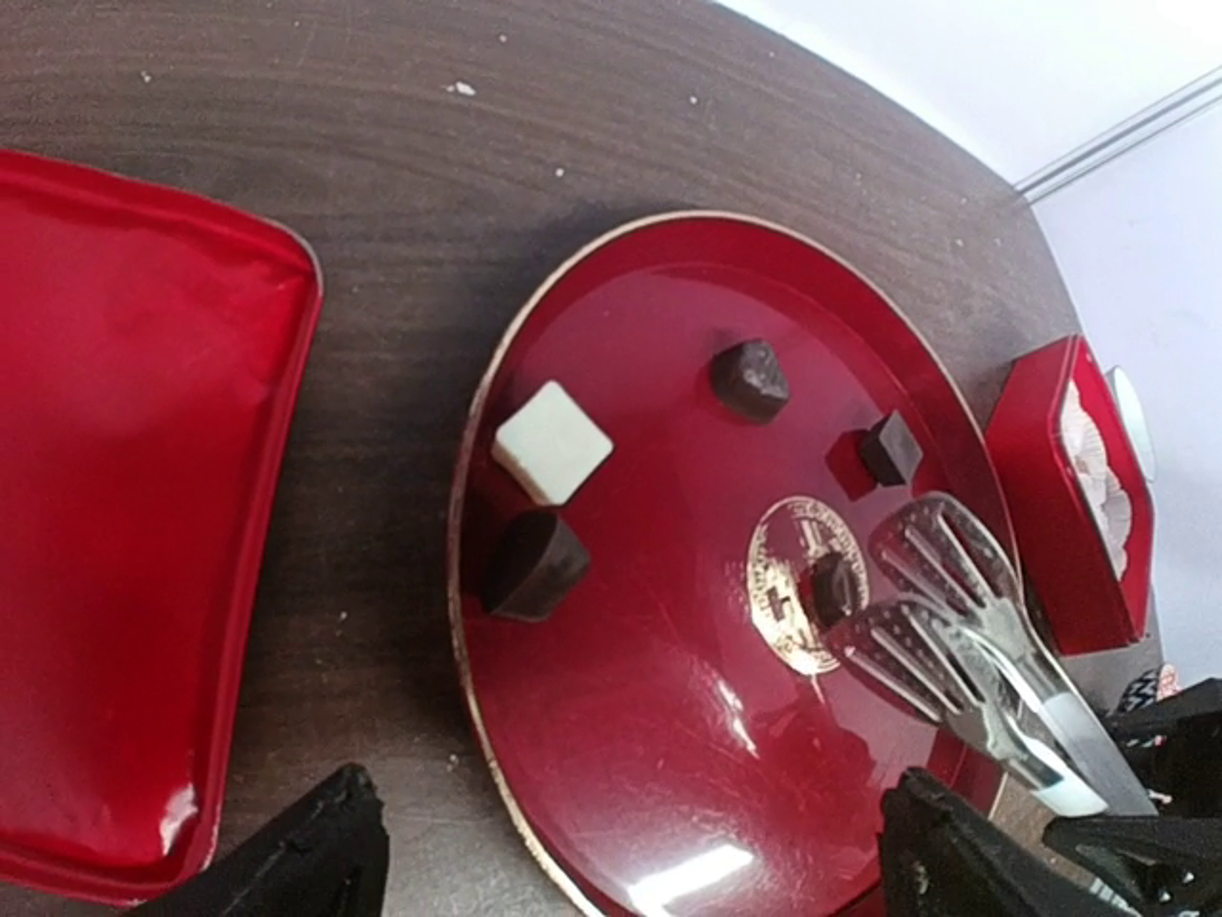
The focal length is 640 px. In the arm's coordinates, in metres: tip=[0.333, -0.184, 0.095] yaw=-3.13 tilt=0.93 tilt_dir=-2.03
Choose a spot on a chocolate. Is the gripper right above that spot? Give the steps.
Chocolate: at (541, 558)
Where the gripper would land: (504, 776)
Error right in the image ≈ 0.005 m
Error up in the image ≈ 0.053 m
Image right, in the arm's axes = (cos(yaw), sin(yaw)) = (cos(-3.13), sin(-3.13)) = (-1.000, -0.012)
Image up, in the arm's axes = (-sin(yaw), cos(yaw)) = (0.012, -1.000)
Move = error right × image right + error up × image up = 0.005 × (-1.000, -0.012) + 0.053 × (0.012, -1.000) = (-0.004, -0.053) m
Goal = tip + move = (0.333, -0.184) + (-0.004, -0.053) = (0.329, -0.237) m
Distance to move = √((-0.004)² + (-0.053)²) = 0.053 m
Lined up (within 0.02 m)? 0.053 ≥ 0.02, so no
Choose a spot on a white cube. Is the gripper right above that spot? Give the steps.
White cube: at (548, 444)
Where the gripper would land: (504, 776)
Error right in the image ≈ 0.010 m
Error up in the image ≈ 0.089 m
Image right, in the arm's axes = (cos(yaw), sin(yaw)) = (cos(-3.13), sin(-3.13)) = (-1.000, -0.012)
Image up, in the arm's axes = (-sin(yaw), cos(yaw)) = (0.012, -1.000)
Move = error right × image right + error up × image up = 0.010 × (-1.000, -0.012) + 0.089 × (0.012, -1.000) = (-0.009, -0.089) m
Goal = tip + move = (0.333, -0.184) + (-0.009, -0.089) = (0.324, -0.273) m
Distance to move = √((-0.009)² + (-0.089)²) = 0.089 m
Lined up (within 0.02 m)? 0.089 ≥ 0.02, so no
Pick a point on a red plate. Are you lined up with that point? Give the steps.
Red plate: at (684, 772)
Where the gripper would land: (504, 776)
Error right in the image ≈ 0.071 m
Error up in the image ≈ -0.004 m
Image right, in the arm's axes = (cos(yaw), sin(yaw)) = (cos(-3.13), sin(-3.13)) = (-1.000, -0.012)
Image up, in the arm's axes = (-sin(yaw), cos(yaw)) = (0.012, -1.000)
Move = error right × image right + error up × image up = 0.071 × (-1.000, -0.012) + (-0.004) × (0.012, -1.000) = (-0.071, 0.003) m
Goal = tip + move = (0.333, -0.184) + (-0.071, 0.003) = (0.262, -0.181) m
Distance to move = √((-0.071)² + 0.003²) = 0.071 m
Lined up (within 0.02 m)? 0.071 ≥ 0.02, so no
